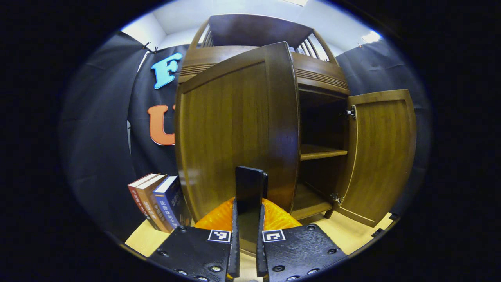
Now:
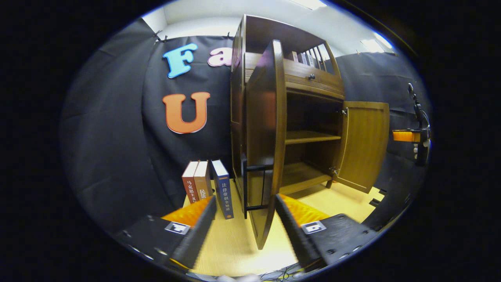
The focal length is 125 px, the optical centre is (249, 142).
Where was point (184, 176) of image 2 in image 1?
[130, 185]
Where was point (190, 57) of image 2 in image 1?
[174, 67]
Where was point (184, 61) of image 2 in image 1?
[169, 71]
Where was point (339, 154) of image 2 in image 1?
[344, 177]
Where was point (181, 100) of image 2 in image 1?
[164, 111]
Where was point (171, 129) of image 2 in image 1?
[154, 140]
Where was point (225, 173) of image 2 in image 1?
[164, 190]
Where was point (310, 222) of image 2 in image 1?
on the gripper
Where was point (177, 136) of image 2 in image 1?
[159, 147]
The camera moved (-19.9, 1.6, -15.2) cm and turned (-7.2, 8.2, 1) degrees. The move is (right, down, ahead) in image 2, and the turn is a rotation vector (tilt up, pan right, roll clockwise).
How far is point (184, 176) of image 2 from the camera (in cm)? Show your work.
In image 1: (130, 185)
Lens distortion: too large to triangulate
Depth: about 35.2 cm
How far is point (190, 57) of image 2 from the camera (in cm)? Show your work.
In image 1: (174, 67)
Lens distortion: too large to triangulate
Depth: about 61.2 cm
